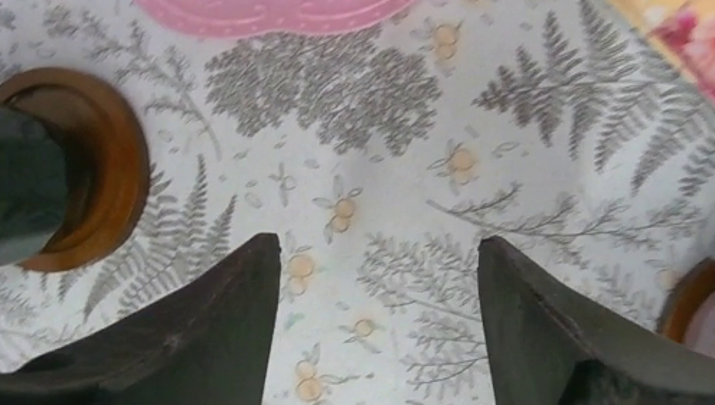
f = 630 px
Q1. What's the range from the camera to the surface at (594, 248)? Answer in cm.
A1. 27.9 centimetres

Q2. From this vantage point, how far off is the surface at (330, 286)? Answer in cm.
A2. 30.9 centimetres

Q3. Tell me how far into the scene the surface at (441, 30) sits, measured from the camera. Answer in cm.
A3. 29.3 centimetres

